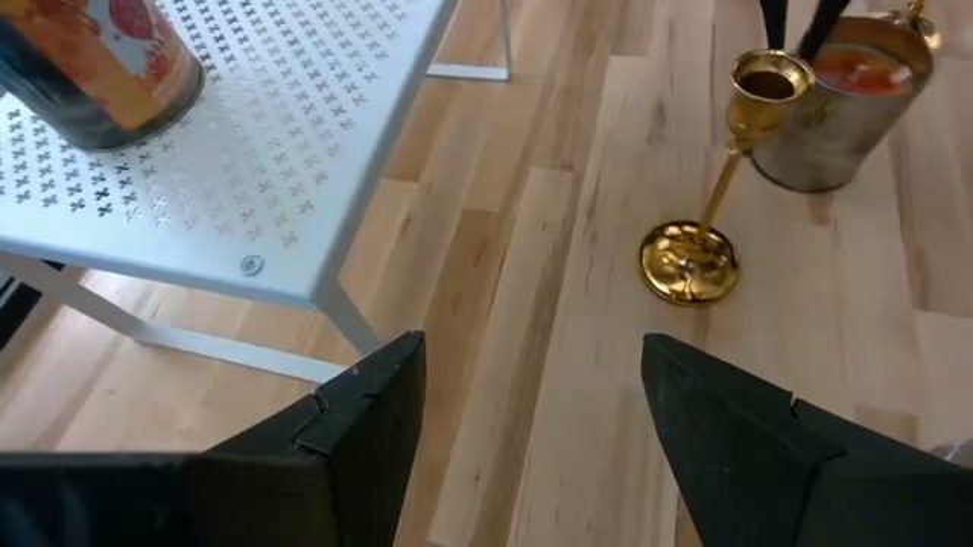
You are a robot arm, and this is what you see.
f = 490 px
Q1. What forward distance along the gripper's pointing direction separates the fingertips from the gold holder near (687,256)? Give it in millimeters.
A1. Around 220mm forward.

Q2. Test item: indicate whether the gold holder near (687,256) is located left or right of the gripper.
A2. Pretty sure it's right.

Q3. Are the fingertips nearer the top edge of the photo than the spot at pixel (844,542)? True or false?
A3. True.

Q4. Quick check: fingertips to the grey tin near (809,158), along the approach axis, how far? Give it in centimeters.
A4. Something like 25.4cm.

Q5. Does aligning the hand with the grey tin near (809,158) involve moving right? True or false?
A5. True.

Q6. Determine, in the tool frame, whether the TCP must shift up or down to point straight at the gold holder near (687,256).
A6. Shift down.

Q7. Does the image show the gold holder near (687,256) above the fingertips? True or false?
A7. True.

